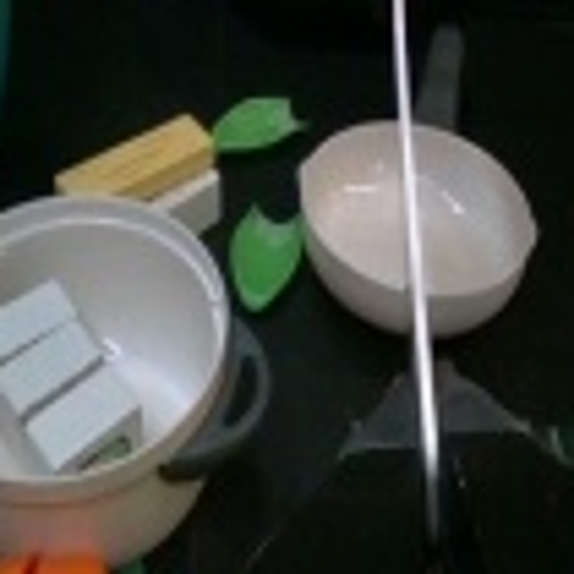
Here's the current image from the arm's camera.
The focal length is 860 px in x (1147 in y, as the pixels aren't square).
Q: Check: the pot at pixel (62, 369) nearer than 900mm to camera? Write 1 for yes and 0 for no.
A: 1
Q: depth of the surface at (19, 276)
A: about 391mm
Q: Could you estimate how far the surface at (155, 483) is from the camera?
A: about 321mm
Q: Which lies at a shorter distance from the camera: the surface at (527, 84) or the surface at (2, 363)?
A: the surface at (2, 363)
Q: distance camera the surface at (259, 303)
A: about 442mm
